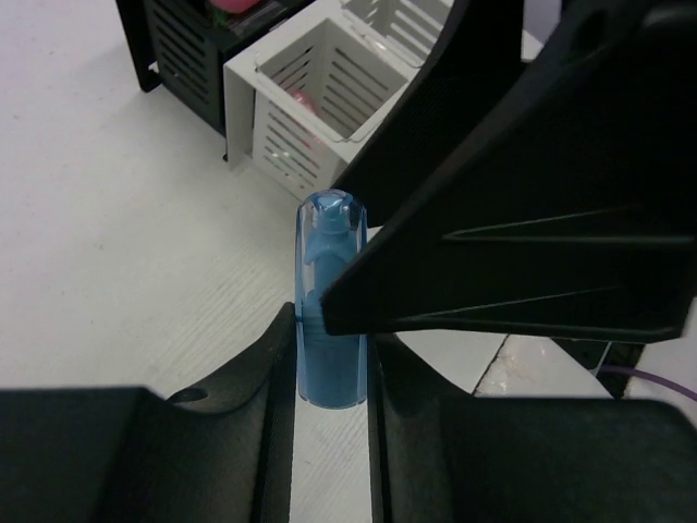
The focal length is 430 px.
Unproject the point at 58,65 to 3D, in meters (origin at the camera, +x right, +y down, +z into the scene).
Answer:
(-0.265, -0.177, 0.374)

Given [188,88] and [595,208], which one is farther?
[188,88]

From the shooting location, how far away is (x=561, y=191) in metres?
0.09

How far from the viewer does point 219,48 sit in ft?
0.88

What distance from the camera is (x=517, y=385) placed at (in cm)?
37.5

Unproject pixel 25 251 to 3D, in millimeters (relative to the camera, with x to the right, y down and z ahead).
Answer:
(-248, -10, 316)

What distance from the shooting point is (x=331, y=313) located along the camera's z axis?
106 mm

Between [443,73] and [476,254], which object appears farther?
[443,73]

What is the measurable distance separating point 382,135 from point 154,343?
10.14 inches

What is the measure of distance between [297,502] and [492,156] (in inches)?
11.86

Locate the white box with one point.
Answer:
(245,93)

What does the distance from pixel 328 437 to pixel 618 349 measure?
0.30 m

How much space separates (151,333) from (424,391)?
0.965ft

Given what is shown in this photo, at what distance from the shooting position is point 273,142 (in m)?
0.32

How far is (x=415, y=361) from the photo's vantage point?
0.10 metres

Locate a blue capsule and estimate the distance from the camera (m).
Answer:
(331,372), 0.143 m

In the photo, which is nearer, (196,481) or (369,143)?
(196,481)

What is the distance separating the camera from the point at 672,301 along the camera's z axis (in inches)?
3.47

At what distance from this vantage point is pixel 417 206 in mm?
91
